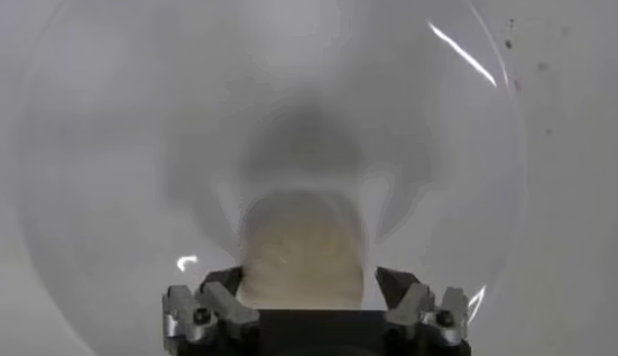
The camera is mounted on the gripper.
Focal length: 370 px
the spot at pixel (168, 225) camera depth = 22.7 centimetres
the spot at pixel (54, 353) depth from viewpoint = 21.9 centimetres
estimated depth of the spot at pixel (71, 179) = 21.3 centimetres
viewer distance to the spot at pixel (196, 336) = 13.4 centimetres
